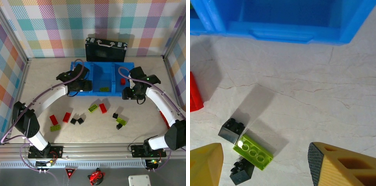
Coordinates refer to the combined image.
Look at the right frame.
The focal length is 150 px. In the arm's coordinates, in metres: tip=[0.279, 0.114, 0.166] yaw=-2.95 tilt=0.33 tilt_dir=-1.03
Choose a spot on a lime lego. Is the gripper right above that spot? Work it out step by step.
Lime lego: pixel (252, 151)
Going straight down, the gripper lands at: (276, 101)
Offset right in the picture ≈ -0.039 m
Offset up in the picture ≈ -0.088 m
Picture right, in the arm's axes = (cos(yaw), sin(yaw)) = (cos(-2.95), sin(-2.95)) = (-0.982, -0.190)
Picture up, in the arm's axes = (-sin(yaw), cos(yaw)) = (0.190, -0.982)
Move = offset right × picture right + offset up × picture up = -0.039 × (-0.982, -0.190) + (-0.088) × (0.190, -0.982) = (0.022, 0.094) m
Target = tip + move = (0.279, 0.114) + (0.022, 0.094) = (0.301, 0.208) m
Distance to move = √(0.022² + 0.094²) = 0.097 m
Lined up (within 0.02 m)? 0.097 ≥ 0.02, so no
